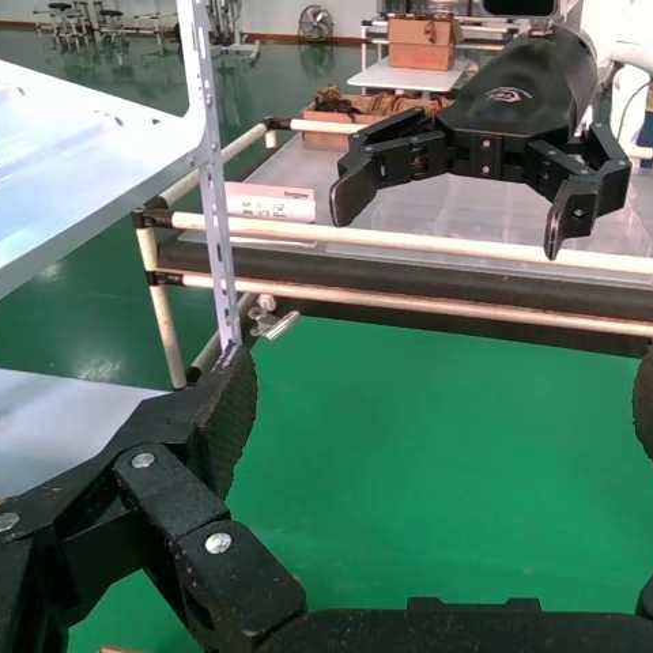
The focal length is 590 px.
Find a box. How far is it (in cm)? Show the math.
Location: (421, 37)
Edge pixels: (389, 42), (454, 44)
Apparent size = √((454 - 389)² + (44 - 42)²) = 65 px
Real size ≈ 33.4 cm
Distance from the camera = focal length × real size / apparent size = 590 × 33.4 / 65 = 303.2 cm
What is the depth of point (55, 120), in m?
0.602
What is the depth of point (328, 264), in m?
1.042
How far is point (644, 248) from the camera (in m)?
1.109
